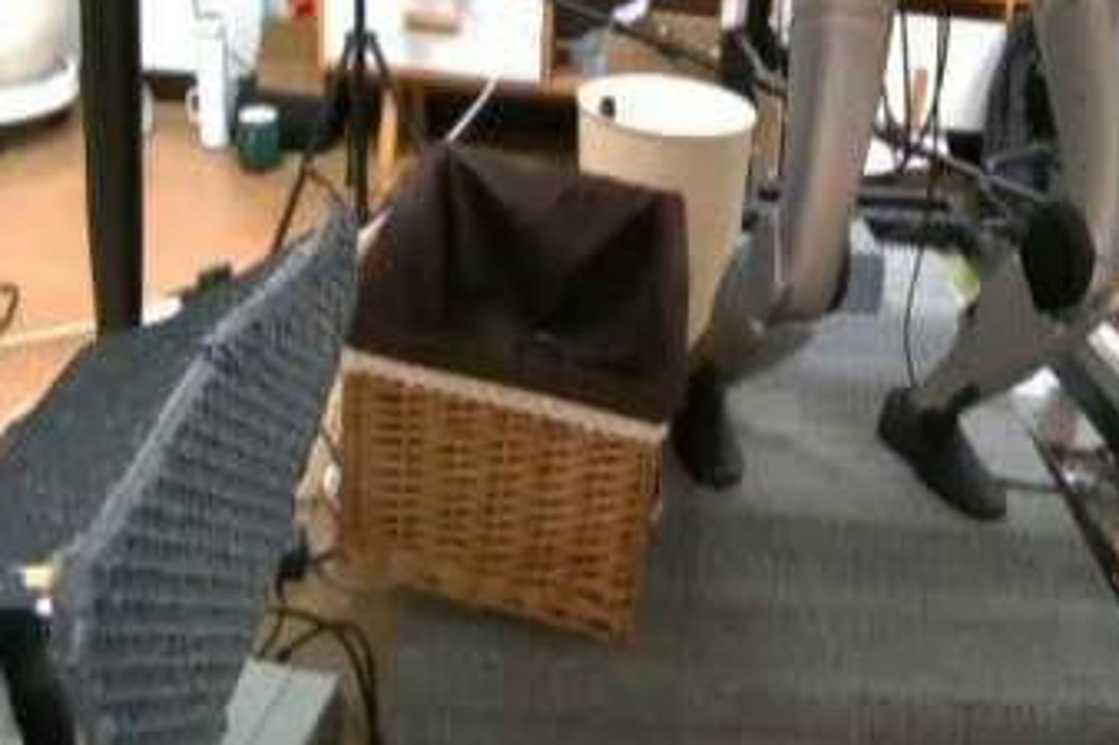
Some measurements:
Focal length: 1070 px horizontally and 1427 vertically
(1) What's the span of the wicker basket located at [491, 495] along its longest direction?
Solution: 0.282 m
